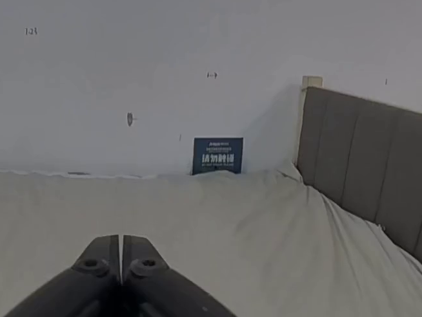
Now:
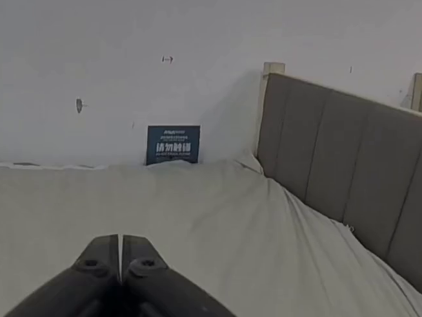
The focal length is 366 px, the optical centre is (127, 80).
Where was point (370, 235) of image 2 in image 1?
[400, 233]
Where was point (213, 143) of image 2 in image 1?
[255, 154]
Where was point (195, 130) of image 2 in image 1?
[239, 142]
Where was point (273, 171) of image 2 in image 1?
[312, 178]
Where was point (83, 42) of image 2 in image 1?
[132, 60]
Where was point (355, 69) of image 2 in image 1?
[390, 81]
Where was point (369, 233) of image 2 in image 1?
[399, 231]
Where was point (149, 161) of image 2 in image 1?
[195, 171]
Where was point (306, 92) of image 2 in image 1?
[341, 103]
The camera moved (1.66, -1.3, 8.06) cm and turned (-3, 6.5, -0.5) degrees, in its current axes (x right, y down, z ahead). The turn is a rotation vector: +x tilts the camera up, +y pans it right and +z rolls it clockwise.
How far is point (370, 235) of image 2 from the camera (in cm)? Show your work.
In image 1: (400, 233)
Lens distortion: too large to triangulate
Depth ≈ 56.0 cm
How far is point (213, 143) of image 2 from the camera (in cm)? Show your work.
In image 1: (255, 154)
Lens distortion: too large to triangulate
Depth ≈ 121.5 cm
